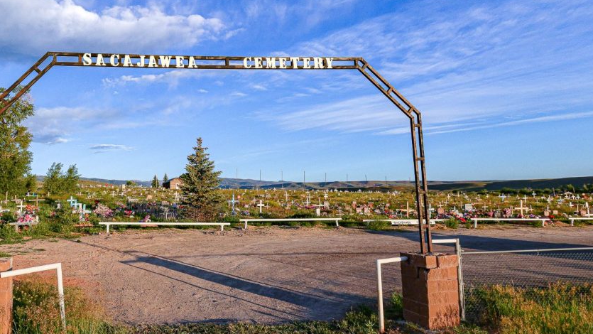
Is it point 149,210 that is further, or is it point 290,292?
point 149,210

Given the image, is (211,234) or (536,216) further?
(536,216)

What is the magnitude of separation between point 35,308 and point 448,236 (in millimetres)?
17106

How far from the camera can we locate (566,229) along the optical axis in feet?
76.9

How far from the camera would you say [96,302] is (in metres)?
8.65

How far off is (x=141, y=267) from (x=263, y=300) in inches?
202

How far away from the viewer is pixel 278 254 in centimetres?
1462

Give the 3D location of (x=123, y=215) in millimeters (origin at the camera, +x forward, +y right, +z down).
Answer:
(24368, -10389, 2919)

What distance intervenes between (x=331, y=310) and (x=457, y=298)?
2387 millimetres

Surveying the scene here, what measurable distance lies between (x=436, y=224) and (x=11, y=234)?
20.9 metres

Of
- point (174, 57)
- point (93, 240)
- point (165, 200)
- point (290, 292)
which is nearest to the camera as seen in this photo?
point (174, 57)

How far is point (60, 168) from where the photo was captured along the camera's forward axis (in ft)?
142

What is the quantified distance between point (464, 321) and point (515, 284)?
3.82 meters

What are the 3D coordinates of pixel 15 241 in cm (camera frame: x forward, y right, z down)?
(1635, -1147, 303)

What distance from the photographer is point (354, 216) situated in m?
26.4

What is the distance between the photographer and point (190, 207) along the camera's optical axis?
85.7ft

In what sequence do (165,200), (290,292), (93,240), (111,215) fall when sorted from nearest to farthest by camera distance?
(290,292), (93,240), (111,215), (165,200)

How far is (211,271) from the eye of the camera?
11.9 m

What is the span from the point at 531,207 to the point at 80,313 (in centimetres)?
3983

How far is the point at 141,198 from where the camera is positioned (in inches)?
1527

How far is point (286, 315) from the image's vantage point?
314 inches

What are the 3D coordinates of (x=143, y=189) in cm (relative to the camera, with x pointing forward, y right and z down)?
(6060, -2285, 334)

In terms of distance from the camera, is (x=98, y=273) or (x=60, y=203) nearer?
(x=98, y=273)
